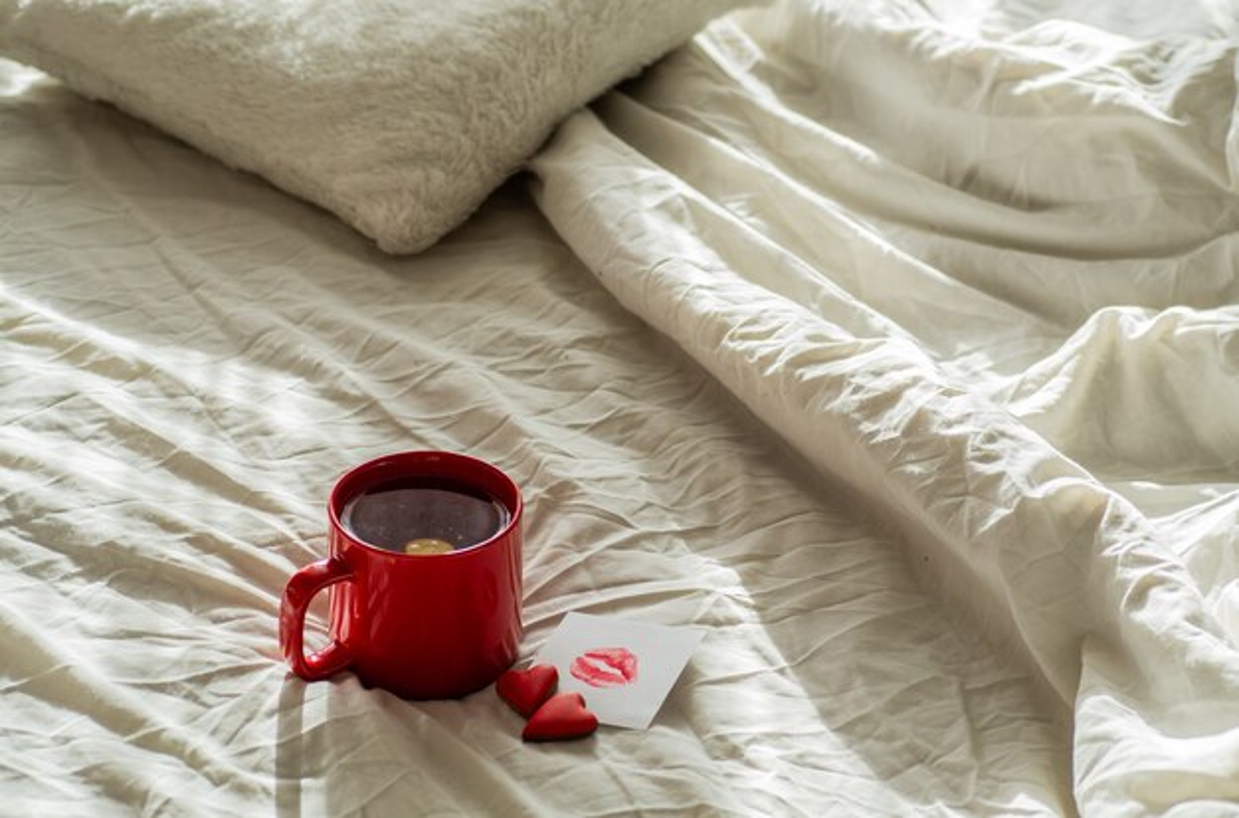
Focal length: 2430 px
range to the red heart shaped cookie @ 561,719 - 1.035 meters
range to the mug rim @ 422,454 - 1.092 meters
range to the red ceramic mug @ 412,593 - 1.033 meters
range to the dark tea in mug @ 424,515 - 1.073 meters
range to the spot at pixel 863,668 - 1.084 meters
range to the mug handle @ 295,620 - 1.042 meters
